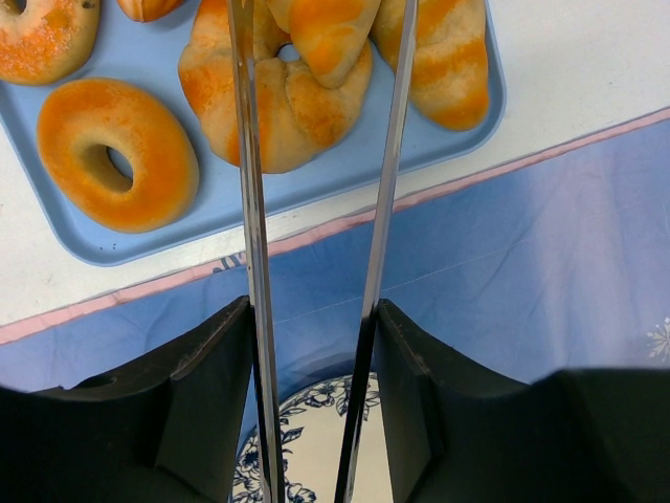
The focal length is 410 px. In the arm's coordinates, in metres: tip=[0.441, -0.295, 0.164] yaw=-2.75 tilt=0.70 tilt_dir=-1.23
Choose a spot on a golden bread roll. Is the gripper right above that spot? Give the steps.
Golden bread roll: at (91, 115)
Going straight down, the gripper lands at: (314, 245)
Offset right in the picture ≈ -0.125 m
Offset up in the picture ≈ 0.080 m
Picture right, in the arm's axes = (cos(yaw), sin(yaw)) = (cos(-2.75), sin(-2.75)) = (-0.924, -0.382)
Picture up, in the arm's axes = (-sin(yaw), cos(yaw)) = (0.382, -0.924)
Move = offset right · picture right + offset up · picture up = -0.125 · (-0.924, -0.382) + 0.080 · (0.382, -0.924) = (0.146, -0.026) m
Target = tip + move = (0.441, -0.295) + (0.146, -0.026) = (0.587, -0.321) m
Distance to move = √(0.146² + (-0.026)²) = 0.148 m
Lined up (within 0.02 m)? 0.148 ≥ 0.02, so no
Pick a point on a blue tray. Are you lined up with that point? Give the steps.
Blue tray: at (136, 52)
Going straight down, the gripper lands at: (314, 245)
Offset right in the picture ≈ -0.111 m
Offset up in the picture ≈ 0.122 m
Picture right, in the arm's axes = (cos(yaw), sin(yaw)) = (cos(-2.75), sin(-2.75)) = (-0.924, -0.382)
Picture up, in the arm's axes = (-sin(yaw), cos(yaw)) = (0.382, -0.924)
Move = offset right · picture right + offset up · picture up = -0.111 · (-0.924, -0.382) + 0.122 · (0.382, -0.924) = (0.149, -0.070) m
Target = tip + move = (0.441, -0.295) + (0.149, -0.070) = (0.590, -0.365) m
Distance to move = √(0.149² + (-0.070)²) = 0.165 m
Lined up (within 0.02 m)? 0.165 ≥ 0.02, so no
